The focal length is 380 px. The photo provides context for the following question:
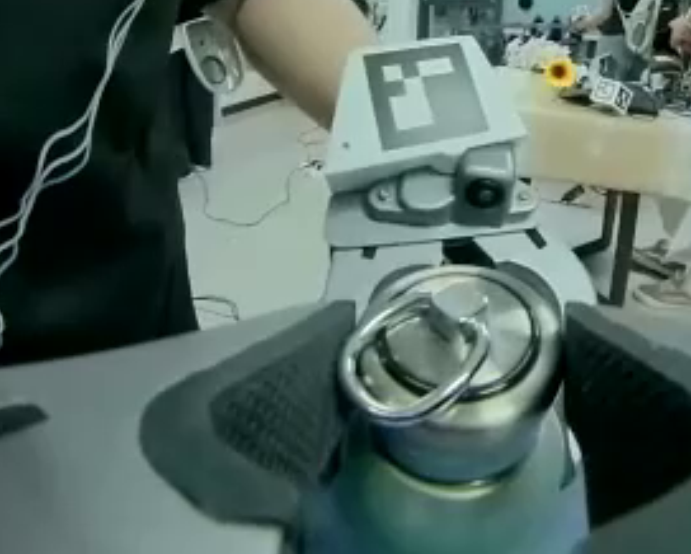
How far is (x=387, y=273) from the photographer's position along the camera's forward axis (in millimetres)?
165

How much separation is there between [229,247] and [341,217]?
1829 mm

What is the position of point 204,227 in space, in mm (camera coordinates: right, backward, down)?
(-738, -2074, -226)

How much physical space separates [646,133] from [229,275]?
164.4cm

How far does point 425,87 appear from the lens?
151 mm

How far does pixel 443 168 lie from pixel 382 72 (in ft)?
0.17

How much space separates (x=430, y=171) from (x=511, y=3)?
13.621 ft

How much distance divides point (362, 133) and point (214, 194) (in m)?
2.36

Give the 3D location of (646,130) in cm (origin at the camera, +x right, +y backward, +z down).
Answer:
(69.7, -67.1, -29.3)

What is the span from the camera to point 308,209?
2.11 metres

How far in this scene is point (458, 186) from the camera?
0.15 m

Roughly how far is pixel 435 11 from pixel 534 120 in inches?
142.60

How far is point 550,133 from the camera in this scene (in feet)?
2.61

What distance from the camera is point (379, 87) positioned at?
0.15 m

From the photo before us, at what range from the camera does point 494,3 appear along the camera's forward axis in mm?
3018

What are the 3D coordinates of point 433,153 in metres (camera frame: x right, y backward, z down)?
(0.035, -0.148, -0.049)

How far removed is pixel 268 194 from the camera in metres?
2.28

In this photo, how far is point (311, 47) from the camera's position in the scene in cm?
26.4

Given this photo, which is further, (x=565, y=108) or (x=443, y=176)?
(x=565, y=108)
